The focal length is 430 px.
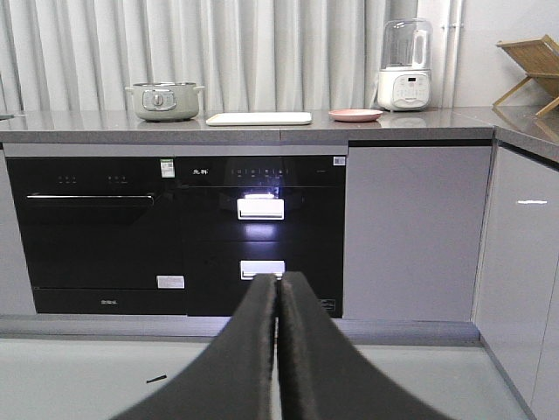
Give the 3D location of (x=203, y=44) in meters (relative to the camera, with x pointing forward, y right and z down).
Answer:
(1.964, -0.338, -0.692)

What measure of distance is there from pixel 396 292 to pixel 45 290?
1.310 m

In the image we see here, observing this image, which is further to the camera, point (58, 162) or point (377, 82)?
point (377, 82)

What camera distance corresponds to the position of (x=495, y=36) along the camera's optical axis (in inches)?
73.10

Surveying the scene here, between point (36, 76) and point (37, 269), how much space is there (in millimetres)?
998

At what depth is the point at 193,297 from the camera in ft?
5.360

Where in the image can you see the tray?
(258, 118)

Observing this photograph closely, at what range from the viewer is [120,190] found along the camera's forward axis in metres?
1.515

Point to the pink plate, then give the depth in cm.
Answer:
[355, 114], 162.9 cm

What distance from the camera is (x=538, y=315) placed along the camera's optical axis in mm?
1133

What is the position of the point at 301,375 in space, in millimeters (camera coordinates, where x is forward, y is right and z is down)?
(71, 4, 29)

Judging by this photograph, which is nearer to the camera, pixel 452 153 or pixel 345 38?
pixel 452 153

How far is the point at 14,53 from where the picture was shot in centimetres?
204.4

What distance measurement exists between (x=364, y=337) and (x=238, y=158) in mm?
829

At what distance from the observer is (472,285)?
154.8 cm

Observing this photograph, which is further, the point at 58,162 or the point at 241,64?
the point at 241,64

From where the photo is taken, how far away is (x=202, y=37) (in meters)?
1.958

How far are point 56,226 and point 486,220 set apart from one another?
1.497 meters

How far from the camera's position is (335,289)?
5.218 feet
